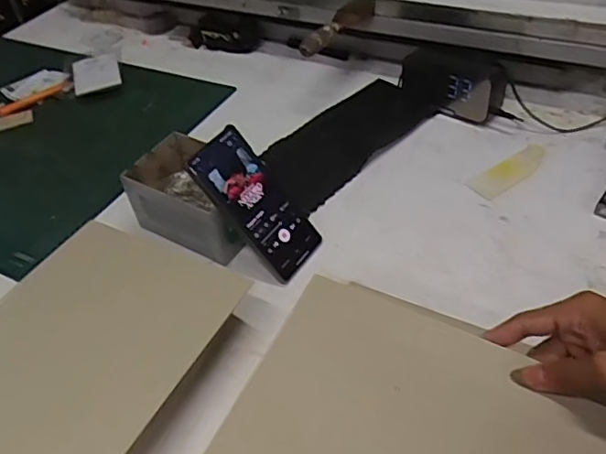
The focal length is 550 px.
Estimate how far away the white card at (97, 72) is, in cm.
96.6
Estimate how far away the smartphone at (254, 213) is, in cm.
58.6
